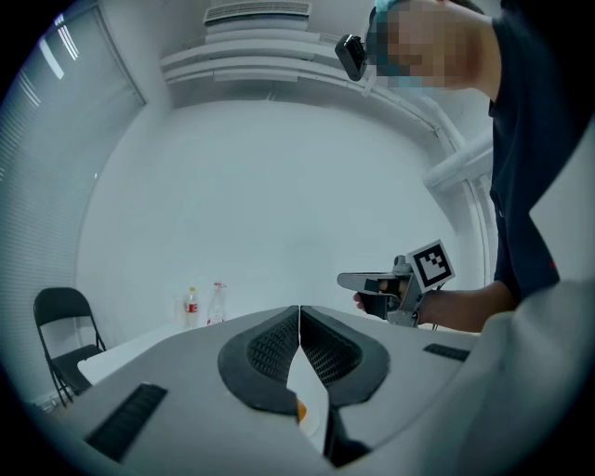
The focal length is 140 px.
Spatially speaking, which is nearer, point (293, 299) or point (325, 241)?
point (293, 299)

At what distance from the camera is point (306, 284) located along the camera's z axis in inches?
30.42

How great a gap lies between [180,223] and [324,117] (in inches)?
60.99

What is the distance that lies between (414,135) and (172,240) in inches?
116.16

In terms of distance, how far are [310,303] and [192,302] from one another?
67.3 centimetres

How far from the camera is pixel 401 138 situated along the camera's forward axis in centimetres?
128.8

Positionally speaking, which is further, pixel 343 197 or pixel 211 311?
pixel 343 197

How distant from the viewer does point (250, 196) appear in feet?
2.761

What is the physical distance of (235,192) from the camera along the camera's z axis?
834 millimetres

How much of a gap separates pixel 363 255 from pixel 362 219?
9.65 inches

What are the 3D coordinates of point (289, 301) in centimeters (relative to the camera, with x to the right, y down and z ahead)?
(-5.2, 35.5, 73.8)

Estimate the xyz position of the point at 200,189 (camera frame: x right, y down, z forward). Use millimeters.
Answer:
(-667, -331, 807)

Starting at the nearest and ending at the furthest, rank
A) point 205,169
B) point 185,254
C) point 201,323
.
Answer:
point 201,323 < point 185,254 < point 205,169

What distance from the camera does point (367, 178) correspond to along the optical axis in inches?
40.05

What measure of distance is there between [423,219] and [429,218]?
0.375 feet

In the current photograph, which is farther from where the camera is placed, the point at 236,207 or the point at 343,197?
the point at 343,197

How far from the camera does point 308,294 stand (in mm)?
761

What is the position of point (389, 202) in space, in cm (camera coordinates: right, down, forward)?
(72.5, -28.8, 99.9)

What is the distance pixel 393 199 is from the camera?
3.334 ft

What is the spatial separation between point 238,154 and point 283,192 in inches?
18.70

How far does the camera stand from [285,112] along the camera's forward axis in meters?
1.080

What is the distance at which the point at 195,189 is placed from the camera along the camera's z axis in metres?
0.802

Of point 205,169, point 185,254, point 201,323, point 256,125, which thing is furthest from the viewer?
point 256,125
